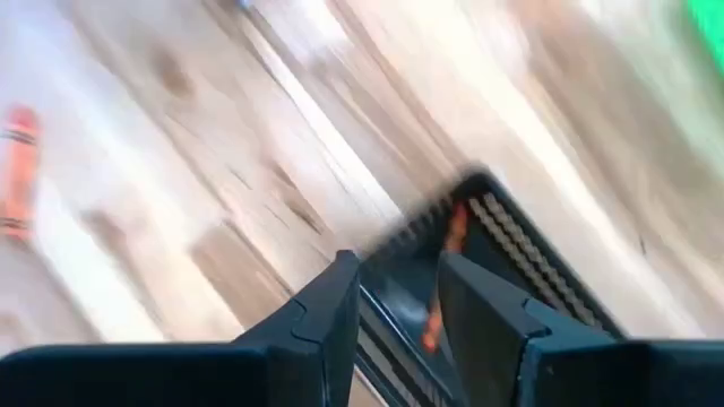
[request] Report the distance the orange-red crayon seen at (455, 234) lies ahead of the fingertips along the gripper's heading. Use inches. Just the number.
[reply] 4.5
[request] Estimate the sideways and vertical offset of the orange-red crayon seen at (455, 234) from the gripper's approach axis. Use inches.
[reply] right 1.7, down 1.8
